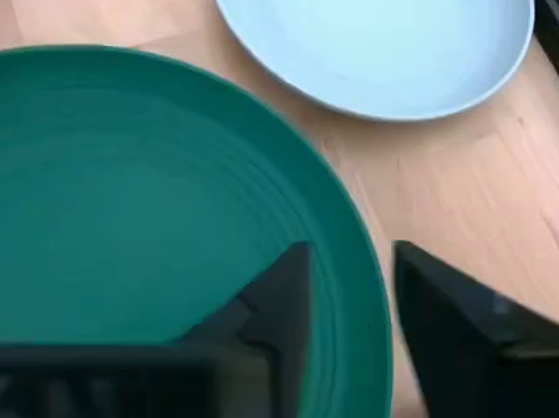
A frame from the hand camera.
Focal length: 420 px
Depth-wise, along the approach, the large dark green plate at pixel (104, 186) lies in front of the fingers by 3.6 inches.
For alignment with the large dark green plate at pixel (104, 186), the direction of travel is left.
